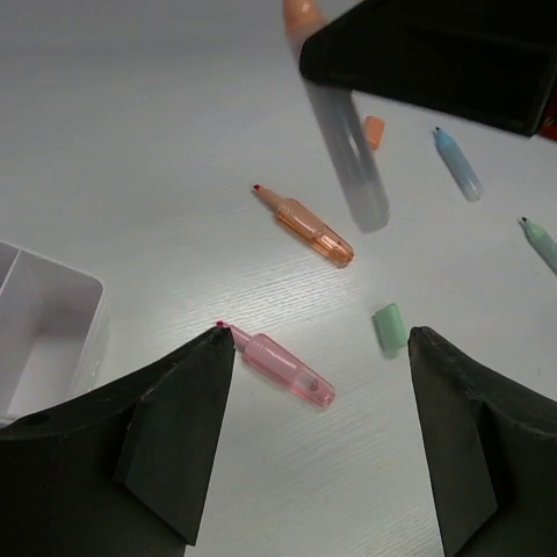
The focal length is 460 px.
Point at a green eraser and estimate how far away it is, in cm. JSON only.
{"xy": [389, 325], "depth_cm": 42.6}
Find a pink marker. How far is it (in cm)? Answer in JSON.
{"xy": [260, 351], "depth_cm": 37.4}
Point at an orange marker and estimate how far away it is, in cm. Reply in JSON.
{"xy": [291, 214], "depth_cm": 43.5}
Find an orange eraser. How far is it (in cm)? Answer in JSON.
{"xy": [374, 127], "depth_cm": 51.7}
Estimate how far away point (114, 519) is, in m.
0.075
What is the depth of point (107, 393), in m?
0.090
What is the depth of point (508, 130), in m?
0.139
